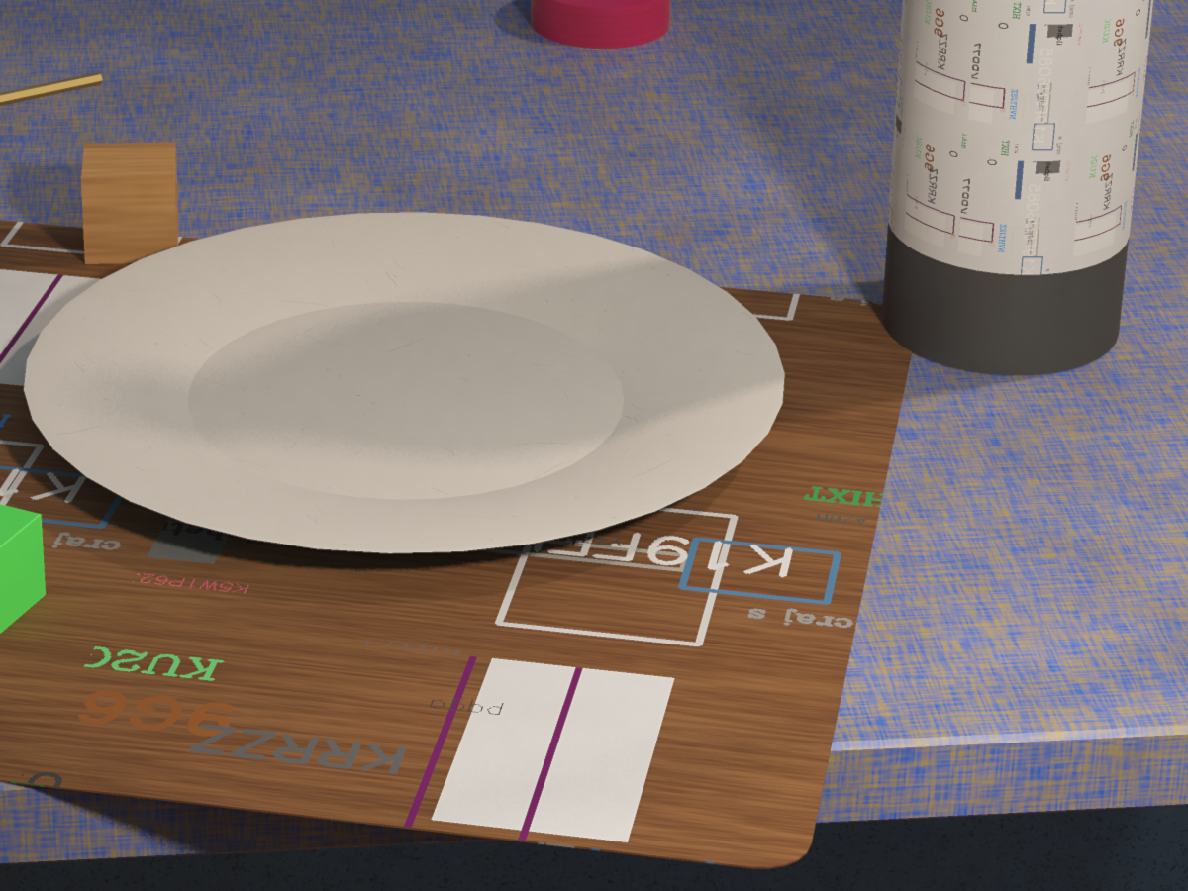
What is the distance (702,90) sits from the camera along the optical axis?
1.523 m

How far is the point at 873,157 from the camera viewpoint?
1.462 metres

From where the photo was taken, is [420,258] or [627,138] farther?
[627,138]

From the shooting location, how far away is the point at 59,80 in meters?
1.503

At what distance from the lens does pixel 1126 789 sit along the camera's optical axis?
108.7 centimetres

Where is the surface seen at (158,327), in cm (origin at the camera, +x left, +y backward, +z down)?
(15.6, -128.2, -4.3)

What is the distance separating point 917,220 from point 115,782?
0.394m

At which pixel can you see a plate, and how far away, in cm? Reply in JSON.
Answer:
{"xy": [404, 382], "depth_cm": 126.1}

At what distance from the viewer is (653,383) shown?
125.8cm

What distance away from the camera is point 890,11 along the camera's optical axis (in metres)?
1.612

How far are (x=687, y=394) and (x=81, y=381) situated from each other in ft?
0.690

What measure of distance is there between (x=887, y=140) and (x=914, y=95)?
216mm

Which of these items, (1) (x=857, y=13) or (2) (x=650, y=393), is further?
(1) (x=857, y=13)

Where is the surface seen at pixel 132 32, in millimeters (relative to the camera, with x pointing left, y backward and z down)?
(203, -1567, -182)

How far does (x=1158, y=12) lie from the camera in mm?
1619

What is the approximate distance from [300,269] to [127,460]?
164 millimetres

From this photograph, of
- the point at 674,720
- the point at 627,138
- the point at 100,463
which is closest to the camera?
the point at 674,720

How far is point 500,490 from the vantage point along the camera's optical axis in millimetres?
1191
